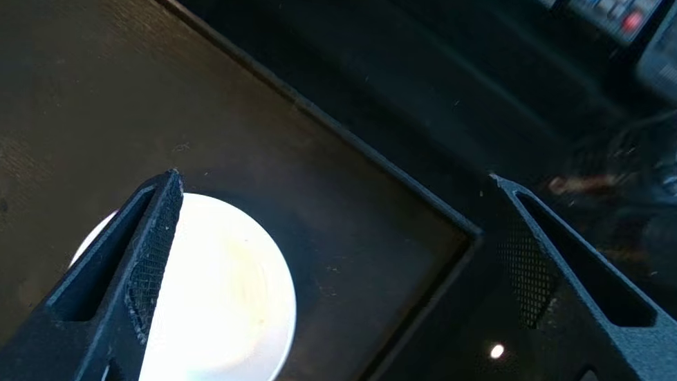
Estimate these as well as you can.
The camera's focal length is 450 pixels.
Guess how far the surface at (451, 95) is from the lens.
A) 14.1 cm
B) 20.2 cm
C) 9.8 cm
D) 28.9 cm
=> D) 28.9 cm
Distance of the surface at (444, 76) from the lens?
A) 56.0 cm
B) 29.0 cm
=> B) 29.0 cm
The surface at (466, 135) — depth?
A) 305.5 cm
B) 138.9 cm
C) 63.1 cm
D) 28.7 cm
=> D) 28.7 cm
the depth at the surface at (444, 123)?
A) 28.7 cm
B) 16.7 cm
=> A) 28.7 cm
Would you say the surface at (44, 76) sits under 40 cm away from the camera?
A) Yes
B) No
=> A) Yes
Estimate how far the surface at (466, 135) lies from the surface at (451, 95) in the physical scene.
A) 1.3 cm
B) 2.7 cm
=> B) 2.7 cm
